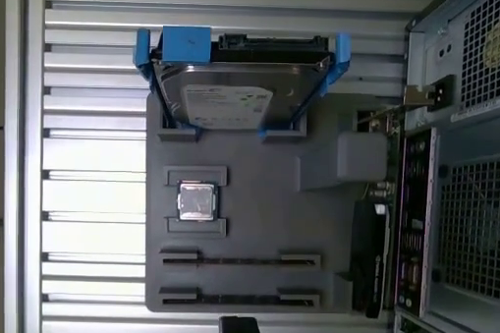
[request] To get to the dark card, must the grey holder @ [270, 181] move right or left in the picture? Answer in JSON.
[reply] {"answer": "right"}
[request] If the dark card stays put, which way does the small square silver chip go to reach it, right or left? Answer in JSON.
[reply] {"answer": "right"}
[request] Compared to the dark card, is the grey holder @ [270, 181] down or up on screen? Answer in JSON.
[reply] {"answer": "up"}
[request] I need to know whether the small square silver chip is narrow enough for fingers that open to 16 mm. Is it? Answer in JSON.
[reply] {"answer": false}
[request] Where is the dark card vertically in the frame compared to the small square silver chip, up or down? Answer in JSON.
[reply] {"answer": "down"}
